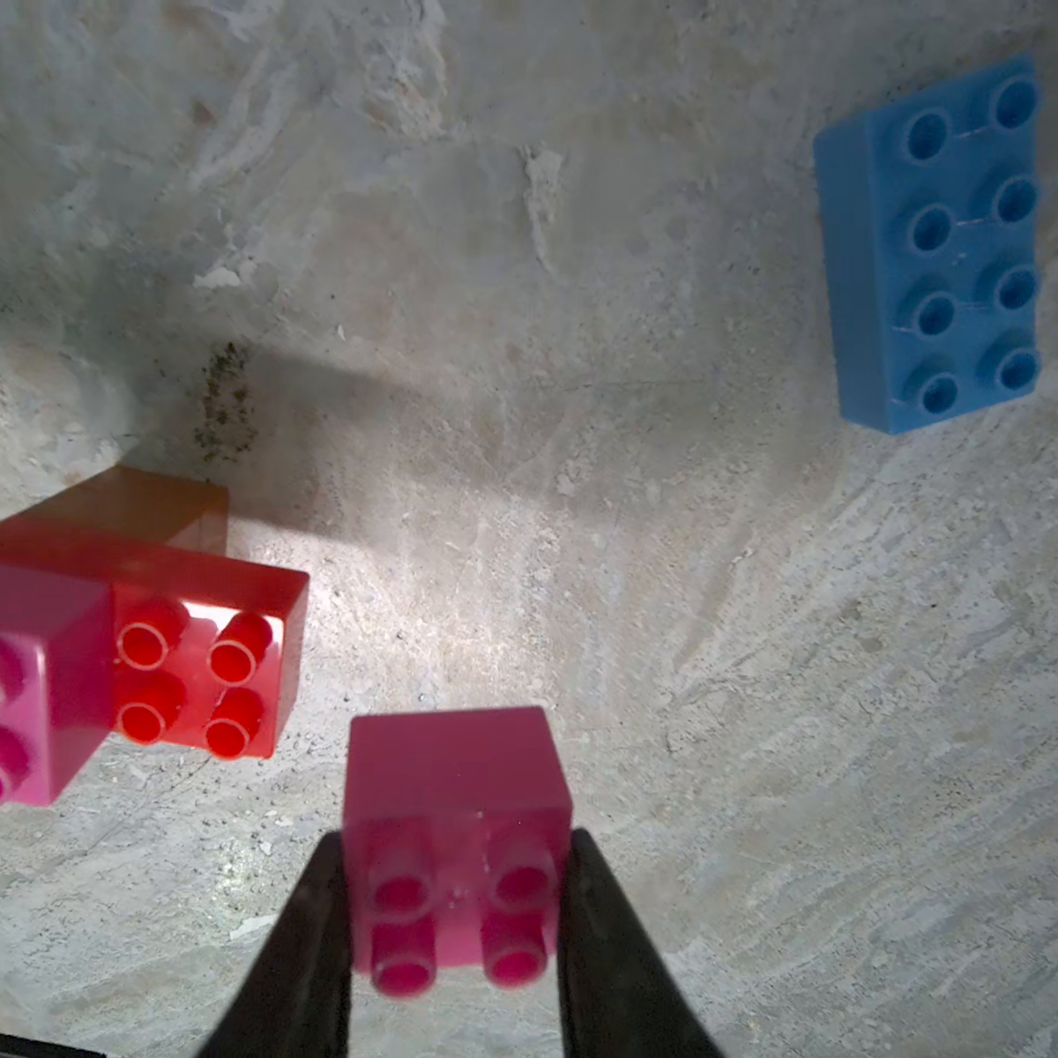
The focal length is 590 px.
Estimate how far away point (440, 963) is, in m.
0.088
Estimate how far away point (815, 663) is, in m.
0.174
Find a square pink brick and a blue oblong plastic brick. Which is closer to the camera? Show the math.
Square pink brick: at (458, 802), depth ≈ 8.3 cm
Blue oblong plastic brick: at (927, 167), depth ≈ 11.5 cm
Compare the depths: 8.3 < 11.5
Answer: square pink brick
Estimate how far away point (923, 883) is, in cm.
20.0
